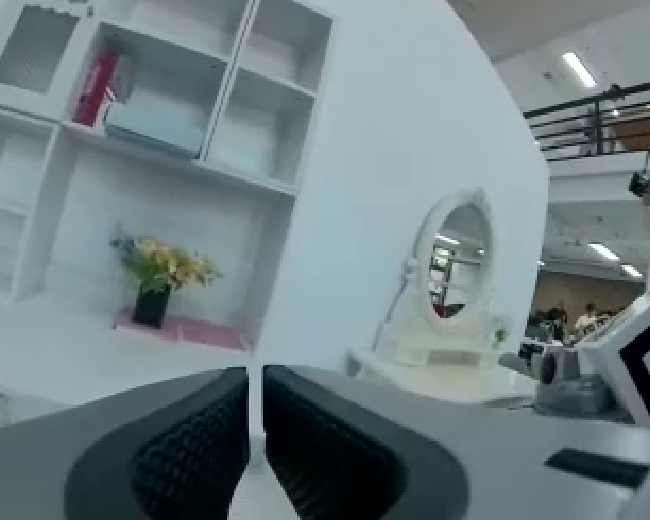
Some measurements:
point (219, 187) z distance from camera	103.2 centimetres
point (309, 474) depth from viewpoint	9.2 centimetres
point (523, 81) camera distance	485.1 centimetres
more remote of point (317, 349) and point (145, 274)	point (317, 349)
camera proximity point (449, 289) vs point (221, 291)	point (221, 291)
